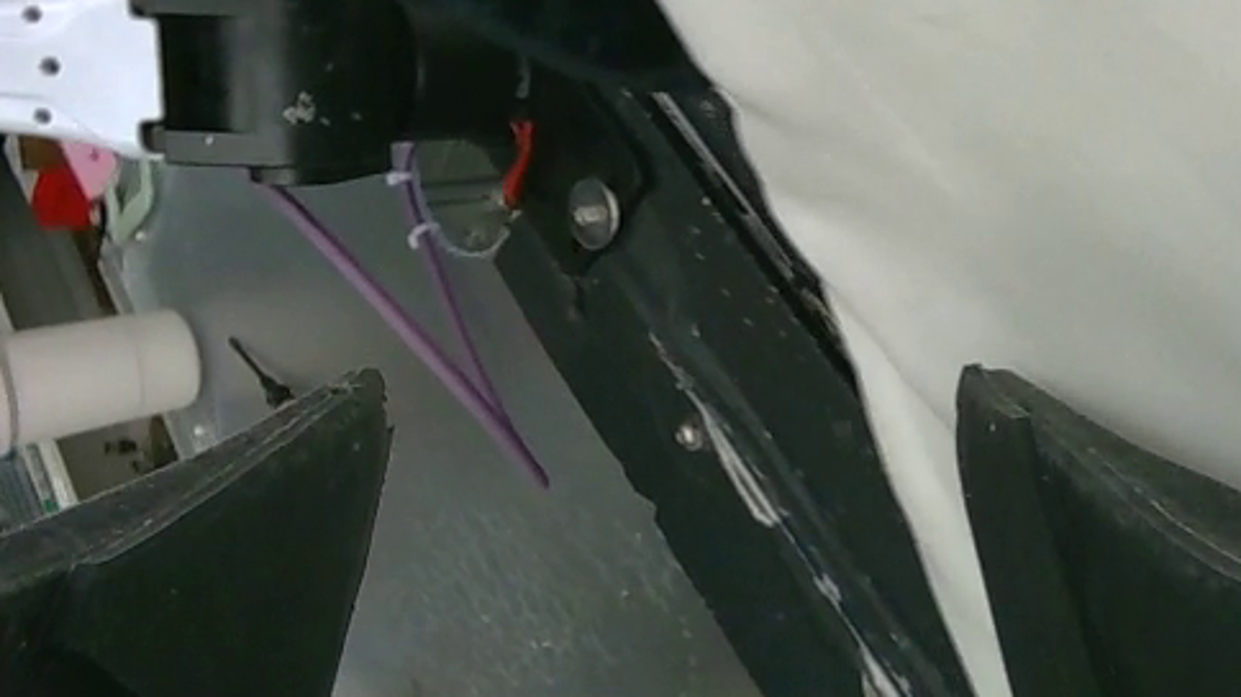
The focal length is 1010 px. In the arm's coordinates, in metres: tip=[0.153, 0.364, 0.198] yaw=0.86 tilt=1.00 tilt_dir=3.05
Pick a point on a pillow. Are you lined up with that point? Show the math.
Pillow: at (1119, 26)
Going straight down, the gripper lands at: (853, 347)
Gap right in the image ≈ 0.058 m
Gap up in the image ≈ 0.050 m
Image right, in the arm's axes = (cos(yaw), sin(yaw)) = (cos(0.86), sin(0.86)) = (0.652, 0.758)
Image up, in the arm's axes = (-sin(yaw), cos(yaw)) = (-0.758, 0.652)
Move = gap right * image right + gap up * image up = 0.058 * (0.652, 0.758) + 0.050 * (-0.758, 0.652) = (0.000, 0.077) m
New position = tip + move = (0.153, 0.364) + (0.000, 0.077) = (0.153, 0.441) m
Length of the move = sqrt(0.000^2 + 0.077^2) = 0.077 m
Lined up (within 0.02 m)? 0.077 >= 0.02, so no
